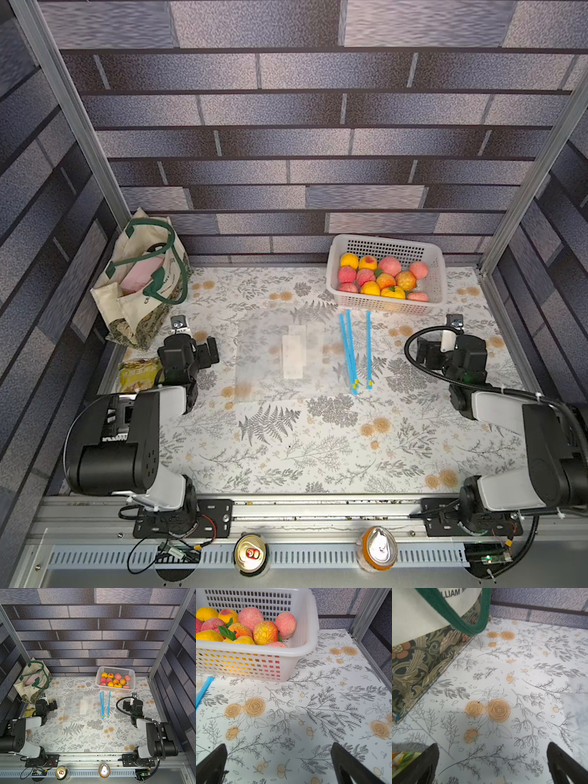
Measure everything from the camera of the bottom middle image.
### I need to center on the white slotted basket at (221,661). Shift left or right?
Measured against the claw, the white slotted basket at (221,661) lies left.

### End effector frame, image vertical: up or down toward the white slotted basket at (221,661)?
Aiming the end effector at the white slotted basket at (221,661) requires, in the camera image, a move up.

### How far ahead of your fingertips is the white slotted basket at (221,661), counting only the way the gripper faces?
The axial distance from the jaws to the white slotted basket at (221,661) is 13.0 cm.

